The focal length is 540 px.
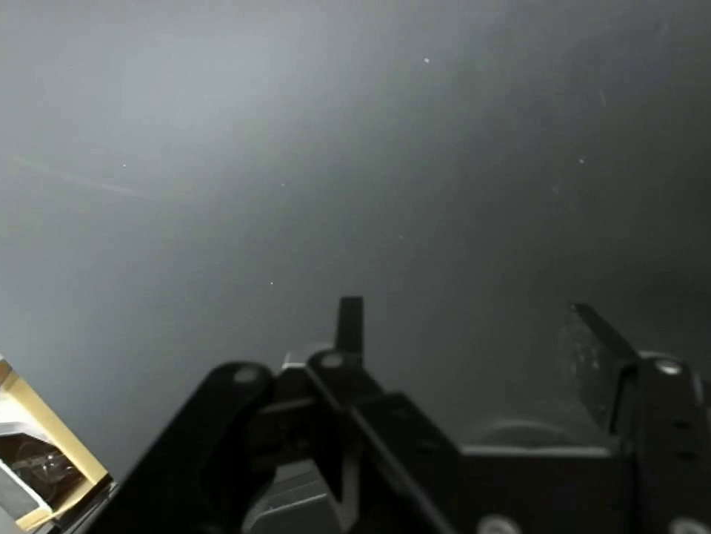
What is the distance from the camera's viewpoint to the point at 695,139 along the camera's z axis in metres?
0.238

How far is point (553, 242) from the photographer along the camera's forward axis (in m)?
0.285

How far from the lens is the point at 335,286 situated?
13.99 inches

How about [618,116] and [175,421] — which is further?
[618,116]

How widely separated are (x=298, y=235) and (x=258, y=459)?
242mm

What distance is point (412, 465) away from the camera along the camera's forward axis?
0.083 metres

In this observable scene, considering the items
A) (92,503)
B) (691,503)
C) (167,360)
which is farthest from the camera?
(92,503)

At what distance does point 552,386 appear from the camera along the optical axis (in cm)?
32.7

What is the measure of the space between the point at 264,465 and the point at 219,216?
0.888 ft

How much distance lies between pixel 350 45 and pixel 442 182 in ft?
0.279

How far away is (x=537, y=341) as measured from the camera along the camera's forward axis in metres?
0.317

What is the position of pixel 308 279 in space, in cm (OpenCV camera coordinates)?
(-3.1, 0.8, 36.2)

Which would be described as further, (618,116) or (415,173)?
(415,173)

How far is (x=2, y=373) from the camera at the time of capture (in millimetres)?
1295

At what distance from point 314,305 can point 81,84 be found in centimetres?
21.0

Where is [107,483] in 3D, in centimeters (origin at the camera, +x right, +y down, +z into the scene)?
(-54.3, 47.4, 119.6)

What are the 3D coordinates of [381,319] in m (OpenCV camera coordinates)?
(0.017, 0.034, 0.354)

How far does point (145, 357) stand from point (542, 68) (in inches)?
15.37

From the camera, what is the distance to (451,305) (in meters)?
0.328

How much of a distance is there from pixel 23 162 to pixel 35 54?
92mm

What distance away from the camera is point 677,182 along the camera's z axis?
0.249 meters

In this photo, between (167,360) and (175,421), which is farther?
(167,360)

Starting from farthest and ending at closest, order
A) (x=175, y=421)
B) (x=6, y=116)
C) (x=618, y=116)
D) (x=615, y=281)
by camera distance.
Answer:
(x=6, y=116)
(x=615, y=281)
(x=618, y=116)
(x=175, y=421)
